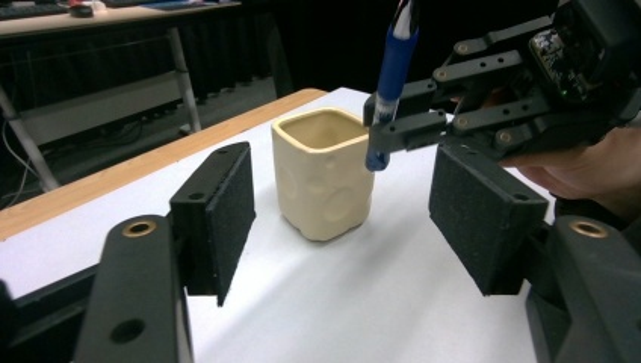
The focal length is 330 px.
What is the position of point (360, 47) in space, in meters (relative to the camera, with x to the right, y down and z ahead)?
(0.144, -0.486, 1.186)

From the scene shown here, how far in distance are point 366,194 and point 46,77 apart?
1.938 metres

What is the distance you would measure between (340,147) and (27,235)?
0.344 meters

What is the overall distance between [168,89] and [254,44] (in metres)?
0.937

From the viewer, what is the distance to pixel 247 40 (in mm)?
2372

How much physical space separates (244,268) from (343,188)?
119 millimetres

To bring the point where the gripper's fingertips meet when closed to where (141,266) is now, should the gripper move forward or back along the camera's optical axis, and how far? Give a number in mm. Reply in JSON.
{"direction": "back", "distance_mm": 45}

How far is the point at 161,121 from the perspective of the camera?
6.908ft

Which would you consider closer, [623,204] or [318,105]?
[623,204]

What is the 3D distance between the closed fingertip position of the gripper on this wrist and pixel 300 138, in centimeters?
23.8

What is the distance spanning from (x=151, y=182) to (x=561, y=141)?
0.429 meters

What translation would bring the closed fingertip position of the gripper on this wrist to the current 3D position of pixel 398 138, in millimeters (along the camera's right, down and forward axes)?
(37, -19, 68)

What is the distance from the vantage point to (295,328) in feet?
0.836

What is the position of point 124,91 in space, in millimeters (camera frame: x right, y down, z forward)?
(-951, -439, 1583)

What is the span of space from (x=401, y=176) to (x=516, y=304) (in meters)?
0.203

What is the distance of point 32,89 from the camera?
5.092 ft

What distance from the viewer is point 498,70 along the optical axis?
181mm

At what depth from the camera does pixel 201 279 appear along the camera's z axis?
83 mm

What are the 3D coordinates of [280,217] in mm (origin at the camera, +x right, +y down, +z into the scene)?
(-45, 39, 366)

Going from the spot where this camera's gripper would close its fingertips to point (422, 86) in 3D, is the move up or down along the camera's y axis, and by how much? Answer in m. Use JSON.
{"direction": "up", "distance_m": 0.049}

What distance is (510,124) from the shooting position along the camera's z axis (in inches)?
6.70

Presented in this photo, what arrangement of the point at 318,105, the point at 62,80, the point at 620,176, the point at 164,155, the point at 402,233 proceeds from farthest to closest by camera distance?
1. the point at 62,80
2. the point at 318,105
3. the point at 164,155
4. the point at 402,233
5. the point at 620,176

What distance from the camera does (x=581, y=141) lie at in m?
0.174

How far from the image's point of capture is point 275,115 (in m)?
0.637

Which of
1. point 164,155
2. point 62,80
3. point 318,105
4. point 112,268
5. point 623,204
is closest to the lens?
point 112,268

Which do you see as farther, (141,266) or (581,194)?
(581,194)

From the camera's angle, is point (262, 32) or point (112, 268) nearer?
point (112, 268)
